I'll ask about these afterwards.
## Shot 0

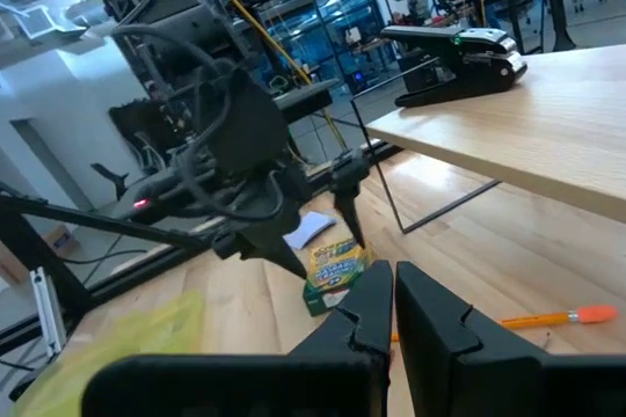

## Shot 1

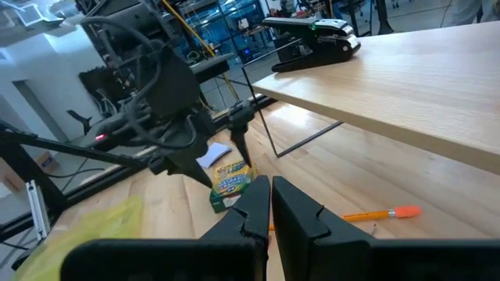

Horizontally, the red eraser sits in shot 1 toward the right.
